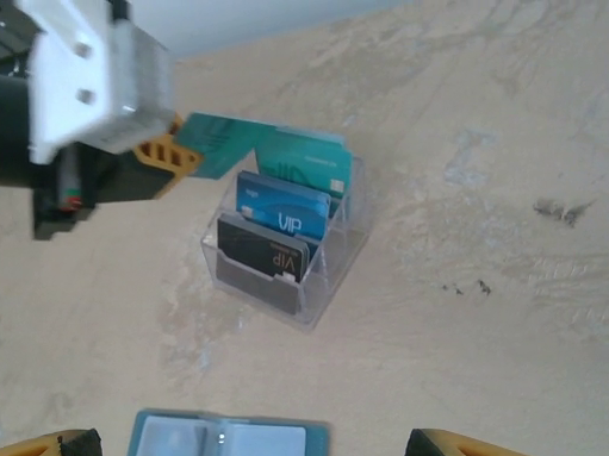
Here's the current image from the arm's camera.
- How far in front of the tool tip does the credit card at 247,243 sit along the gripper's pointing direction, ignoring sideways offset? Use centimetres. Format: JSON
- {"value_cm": 26.7}
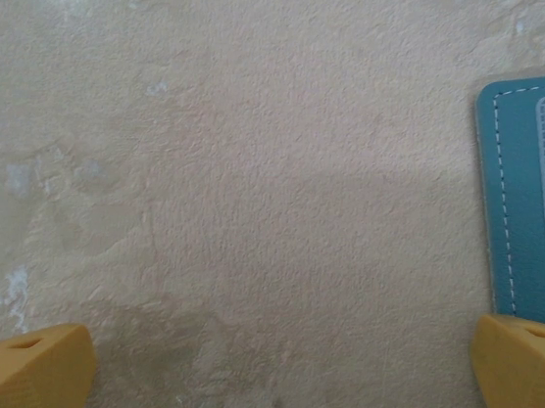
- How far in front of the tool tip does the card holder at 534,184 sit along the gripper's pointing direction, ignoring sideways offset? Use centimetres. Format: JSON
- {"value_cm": 1.1}
